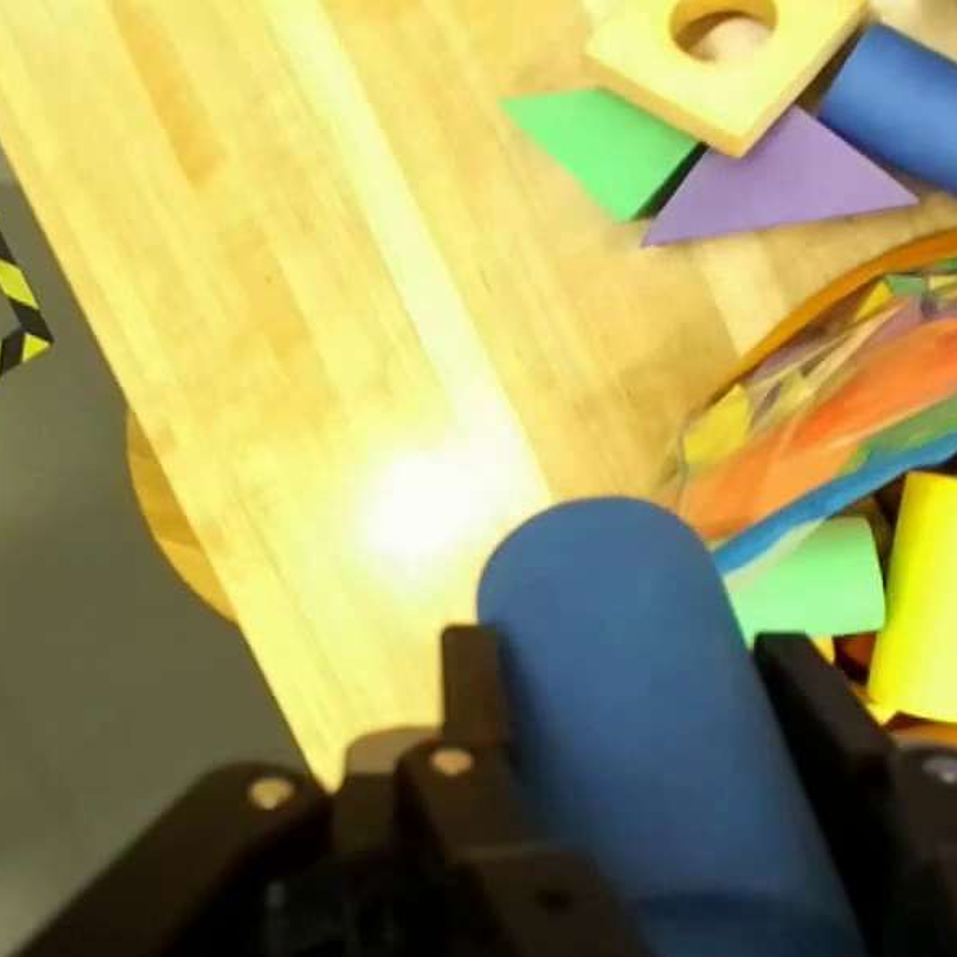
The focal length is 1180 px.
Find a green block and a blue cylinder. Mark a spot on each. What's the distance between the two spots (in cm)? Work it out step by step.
Green block: at (616, 147), depth ≈ 46.4 cm
Blue cylinder: at (915, 110), depth ≈ 42.1 cm
Gap across the image ≈ 9.9 cm
Depth gap = 46.4 − 42.1 = 4.3 cm
Distance = √(gap across the image² + depth gap²) = √(9.9² + 4.3²) = 10.8 cm
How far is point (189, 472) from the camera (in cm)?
64.4
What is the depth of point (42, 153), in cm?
62.3
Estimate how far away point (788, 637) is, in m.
0.170
